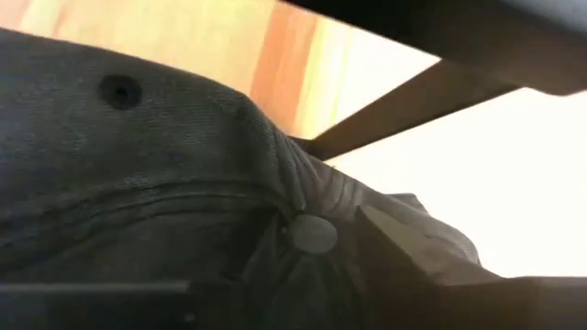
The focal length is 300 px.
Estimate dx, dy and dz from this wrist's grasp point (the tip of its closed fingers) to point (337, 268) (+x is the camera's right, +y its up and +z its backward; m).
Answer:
(0.007, -0.019, -0.002)

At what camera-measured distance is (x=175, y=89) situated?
118mm

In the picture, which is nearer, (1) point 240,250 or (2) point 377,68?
(1) point 240,250

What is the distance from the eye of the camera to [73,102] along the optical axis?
0.373 feet

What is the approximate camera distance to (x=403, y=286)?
7.4 centimetres

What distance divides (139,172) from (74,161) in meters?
0.02

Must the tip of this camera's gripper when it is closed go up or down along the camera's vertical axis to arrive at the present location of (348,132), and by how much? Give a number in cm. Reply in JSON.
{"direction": "up", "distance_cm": 3.2}

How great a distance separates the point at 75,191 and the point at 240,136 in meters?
0.07

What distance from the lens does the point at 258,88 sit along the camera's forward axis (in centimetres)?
16.7

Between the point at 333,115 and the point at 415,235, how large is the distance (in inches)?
4.30

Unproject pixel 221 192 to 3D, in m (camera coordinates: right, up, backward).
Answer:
(-0.028, -0.010, -0.122)

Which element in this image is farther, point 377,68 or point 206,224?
point 377,68

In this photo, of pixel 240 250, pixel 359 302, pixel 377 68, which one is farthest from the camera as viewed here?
pixel 377 68

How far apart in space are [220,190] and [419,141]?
0.13 m

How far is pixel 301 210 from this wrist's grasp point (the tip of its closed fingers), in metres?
0.01

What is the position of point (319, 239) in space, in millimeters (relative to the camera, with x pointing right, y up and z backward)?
(11, -27, -113)

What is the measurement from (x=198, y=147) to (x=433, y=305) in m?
0.10

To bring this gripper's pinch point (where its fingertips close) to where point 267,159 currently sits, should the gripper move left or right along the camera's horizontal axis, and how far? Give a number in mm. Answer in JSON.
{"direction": "left", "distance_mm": 20}

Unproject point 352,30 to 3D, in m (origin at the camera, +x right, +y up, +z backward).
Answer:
(0.040, 0.088, -0.190)

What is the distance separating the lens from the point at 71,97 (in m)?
0.11

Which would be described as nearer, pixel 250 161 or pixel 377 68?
pixel 250 161

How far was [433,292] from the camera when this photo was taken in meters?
0.06

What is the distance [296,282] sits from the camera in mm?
112

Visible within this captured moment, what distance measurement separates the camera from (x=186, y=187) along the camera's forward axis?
0.12 meters

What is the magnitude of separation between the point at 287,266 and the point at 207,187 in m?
0.04

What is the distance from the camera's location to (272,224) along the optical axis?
0.10 metres

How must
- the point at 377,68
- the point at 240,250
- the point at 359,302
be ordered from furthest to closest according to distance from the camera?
the point at 377,68 → the point at 359,302 → the point at 240,250
